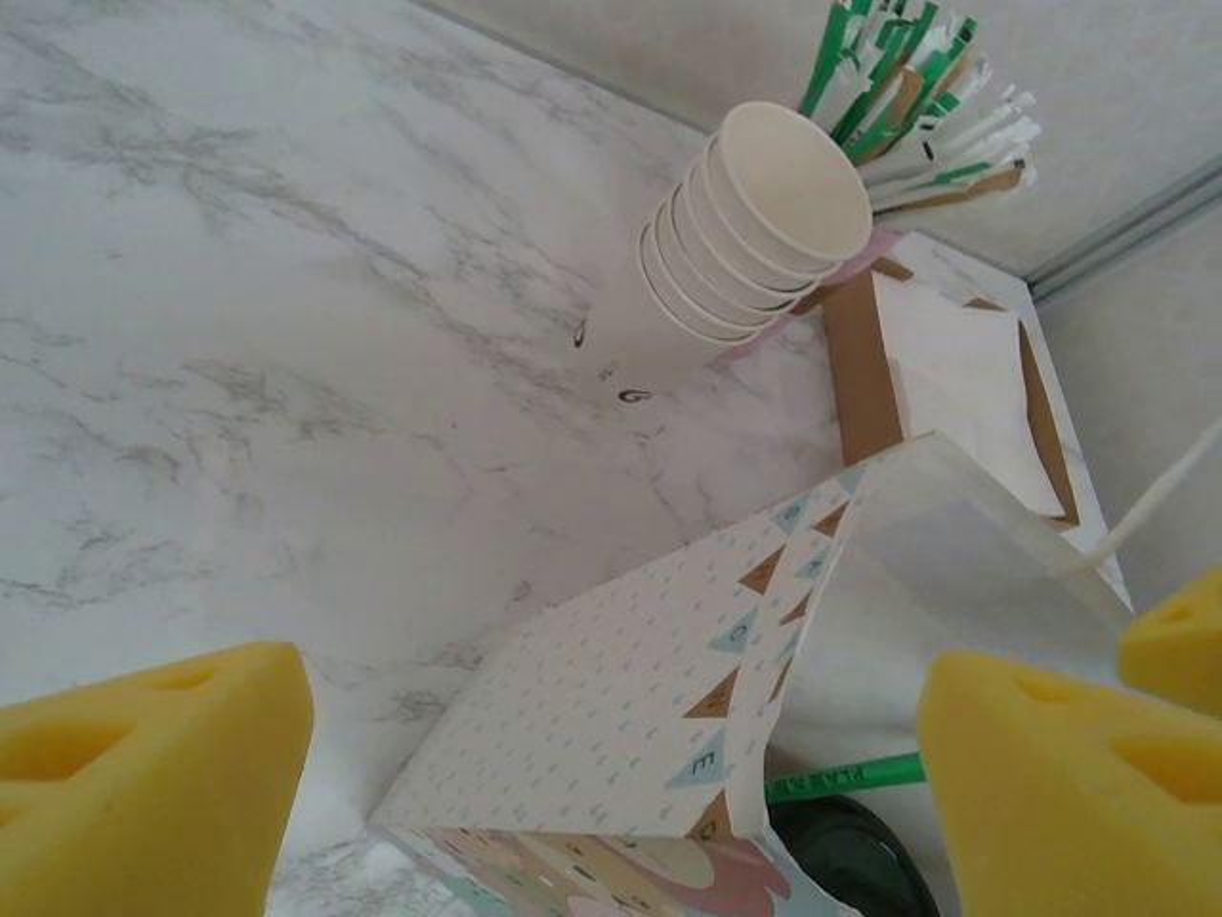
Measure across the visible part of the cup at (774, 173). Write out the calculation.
Actual size ≈ 8.5 cm
Opposite edges: (726, 116), (846, 258)
Size in pixels = √((846 − 726)² + (258 − 116)²) = 186 px
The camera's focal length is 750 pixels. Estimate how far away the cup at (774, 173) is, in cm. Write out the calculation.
Distance = focal length × actual size / size in pixels = 750 × 8.5 / 186 = 34.3 cm
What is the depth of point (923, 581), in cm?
22.6
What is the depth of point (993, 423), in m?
0.639
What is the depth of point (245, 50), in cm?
45.1
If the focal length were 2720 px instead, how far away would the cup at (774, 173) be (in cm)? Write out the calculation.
Distance = focal length × actual size / size in pixels = 2720 × 8.5 / 186 = 124.3 cm
